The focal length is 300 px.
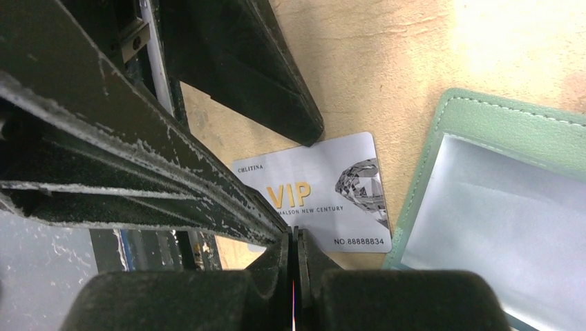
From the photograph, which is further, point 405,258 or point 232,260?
point 232,260

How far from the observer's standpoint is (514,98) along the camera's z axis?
0.10 metres

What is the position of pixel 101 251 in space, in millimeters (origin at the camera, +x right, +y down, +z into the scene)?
(-167, 70, 253)

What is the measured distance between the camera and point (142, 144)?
6.3cm

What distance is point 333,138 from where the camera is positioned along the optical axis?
0.465 ft

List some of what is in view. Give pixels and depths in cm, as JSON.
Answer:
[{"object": "holder", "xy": [497, 117], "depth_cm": 9.0}]

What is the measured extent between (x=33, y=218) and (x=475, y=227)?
13.7cm

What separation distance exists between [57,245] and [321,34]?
12.91 inches

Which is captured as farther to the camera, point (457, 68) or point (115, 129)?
point (457, 68)

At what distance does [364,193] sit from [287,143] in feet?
0.15

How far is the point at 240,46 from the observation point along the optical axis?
0.11 meters

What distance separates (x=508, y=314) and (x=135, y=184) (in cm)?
12.8

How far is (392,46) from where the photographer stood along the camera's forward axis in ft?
0.41

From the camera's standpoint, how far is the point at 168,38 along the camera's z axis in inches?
4.78

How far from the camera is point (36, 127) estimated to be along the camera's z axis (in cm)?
7.6

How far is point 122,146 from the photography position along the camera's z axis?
60 millimetres

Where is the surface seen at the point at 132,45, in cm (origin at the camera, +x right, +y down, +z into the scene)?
(-6.8, -5.1, 12.1)

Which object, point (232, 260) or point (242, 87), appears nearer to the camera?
point (242, 87)
